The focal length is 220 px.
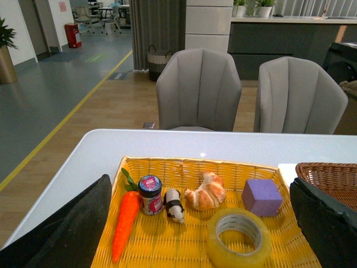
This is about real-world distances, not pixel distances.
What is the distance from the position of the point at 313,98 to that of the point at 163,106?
28.57 inches

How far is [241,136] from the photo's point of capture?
797 mm

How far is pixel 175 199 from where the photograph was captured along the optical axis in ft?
1.518

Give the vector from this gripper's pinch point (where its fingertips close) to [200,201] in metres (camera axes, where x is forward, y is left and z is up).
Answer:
(0.370, -0.038, -0.115)

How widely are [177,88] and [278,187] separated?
750 mm

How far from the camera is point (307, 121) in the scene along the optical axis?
3.635ft

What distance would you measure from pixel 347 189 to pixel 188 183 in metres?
0.394

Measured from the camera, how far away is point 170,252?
0.412 m

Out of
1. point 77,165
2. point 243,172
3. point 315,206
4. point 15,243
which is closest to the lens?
point 15,243

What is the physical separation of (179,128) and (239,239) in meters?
0.867

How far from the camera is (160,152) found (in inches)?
27.73

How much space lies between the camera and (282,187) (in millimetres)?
496

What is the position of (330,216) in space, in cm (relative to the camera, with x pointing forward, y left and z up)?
(7.6, -5.3, -2.7)

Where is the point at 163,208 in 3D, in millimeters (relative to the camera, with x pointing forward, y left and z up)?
(494, 32, -158)

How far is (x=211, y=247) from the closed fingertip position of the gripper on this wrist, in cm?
33.1

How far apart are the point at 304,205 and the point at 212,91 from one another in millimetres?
1051

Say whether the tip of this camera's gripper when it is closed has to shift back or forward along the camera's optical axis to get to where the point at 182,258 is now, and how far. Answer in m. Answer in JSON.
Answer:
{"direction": "forward", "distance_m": 0.302}

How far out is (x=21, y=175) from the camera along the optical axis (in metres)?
1.673

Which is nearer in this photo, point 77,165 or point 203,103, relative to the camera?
point 77,165

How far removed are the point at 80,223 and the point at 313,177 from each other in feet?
1.964

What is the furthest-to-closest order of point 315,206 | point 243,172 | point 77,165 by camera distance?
point 77,165 → point 243,172 → point 315,206

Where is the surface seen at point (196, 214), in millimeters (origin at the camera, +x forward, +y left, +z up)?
(485, -39, -170)

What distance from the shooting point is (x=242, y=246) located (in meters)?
0.428

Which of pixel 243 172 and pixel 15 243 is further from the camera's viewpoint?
pixel 243 172

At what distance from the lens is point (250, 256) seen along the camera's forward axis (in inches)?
14.11

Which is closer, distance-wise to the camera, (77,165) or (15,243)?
(15,243)

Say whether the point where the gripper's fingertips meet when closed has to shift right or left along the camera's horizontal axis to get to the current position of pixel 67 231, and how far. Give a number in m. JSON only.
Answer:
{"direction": "left", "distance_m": 0.043}
